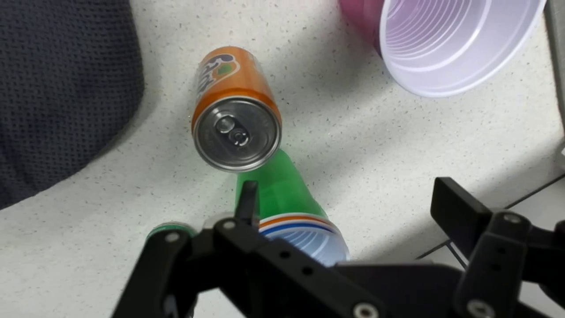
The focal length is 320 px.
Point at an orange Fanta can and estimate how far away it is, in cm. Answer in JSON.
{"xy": [236, 118], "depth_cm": 19.2}
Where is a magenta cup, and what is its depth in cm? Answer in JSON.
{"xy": [446, 41], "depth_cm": 21.4}
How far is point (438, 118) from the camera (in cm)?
35.1
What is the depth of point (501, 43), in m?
0.190
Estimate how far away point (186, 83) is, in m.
0.279
